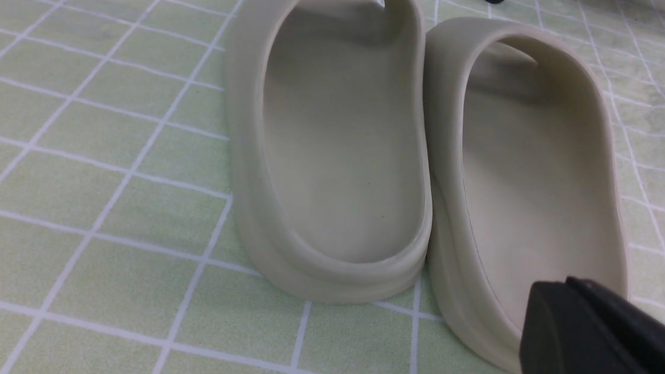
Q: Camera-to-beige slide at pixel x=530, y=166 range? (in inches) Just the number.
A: 11.7
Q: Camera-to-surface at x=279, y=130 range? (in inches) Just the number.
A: 10.6
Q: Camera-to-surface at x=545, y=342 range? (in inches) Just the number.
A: 3.9
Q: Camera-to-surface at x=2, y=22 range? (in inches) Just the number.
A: 12.3
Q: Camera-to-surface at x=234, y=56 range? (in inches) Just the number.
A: 11.7
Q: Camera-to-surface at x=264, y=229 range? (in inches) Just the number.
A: 8.7
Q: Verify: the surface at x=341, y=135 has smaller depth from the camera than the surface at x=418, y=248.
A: No
